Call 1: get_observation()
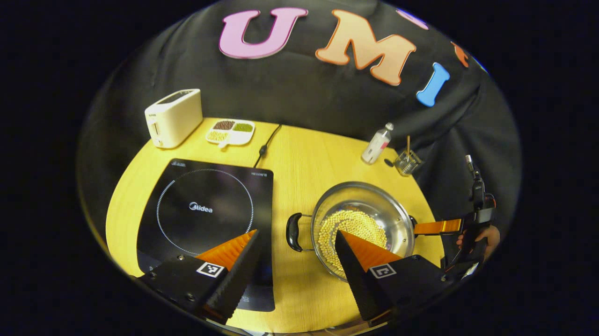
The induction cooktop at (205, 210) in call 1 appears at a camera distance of 222 millimeters.
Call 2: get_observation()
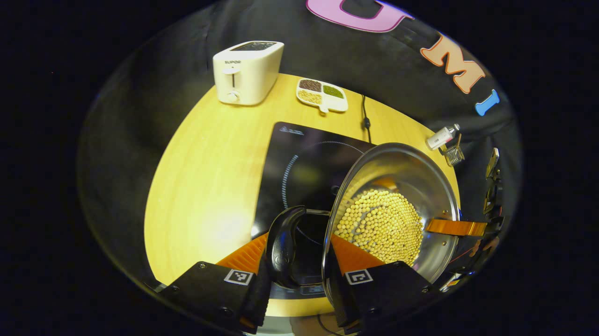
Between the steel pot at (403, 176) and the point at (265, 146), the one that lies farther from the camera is the point at (265, 146).
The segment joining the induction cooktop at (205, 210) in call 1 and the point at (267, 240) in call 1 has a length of 126 millimeters.
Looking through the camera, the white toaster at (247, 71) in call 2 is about 226 millimeters away.
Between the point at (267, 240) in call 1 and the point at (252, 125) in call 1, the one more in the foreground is the point at (267, 240) in call 1.
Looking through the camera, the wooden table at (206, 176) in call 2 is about 238 millimeters away.
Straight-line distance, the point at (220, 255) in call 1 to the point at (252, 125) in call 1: 512 millimeters.
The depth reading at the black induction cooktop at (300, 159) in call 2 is 234 millimeters.
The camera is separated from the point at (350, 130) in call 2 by 364 millimeters.
